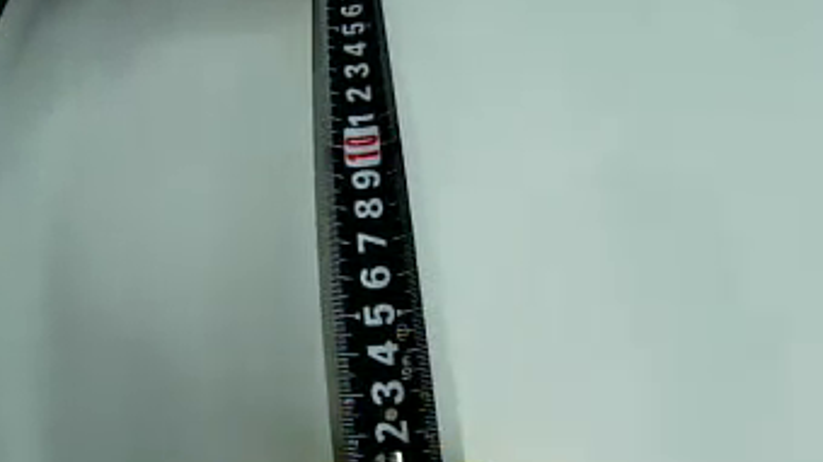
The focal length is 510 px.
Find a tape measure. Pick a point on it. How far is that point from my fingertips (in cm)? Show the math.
Where the fingertips would meet: at (415, 454), depth ≈ 12.5 cm
Tape measure: at (373, 303), depth ≈ 12.0 cm
Forward = object depth − fingertip depth = 12.0 − 12.5 = -0.5 cm
Right of the fingertips ≈ -1.0 cm
Down from the fingertips ≈ -4.2 cm
Total distance = √(forward² + right² + down²) = √((-0.5)² + (-1.0)² + (-4.2)²) = 4.3 cm
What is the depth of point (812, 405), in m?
0.128
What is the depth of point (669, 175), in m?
0.159
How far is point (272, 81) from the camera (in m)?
0.174
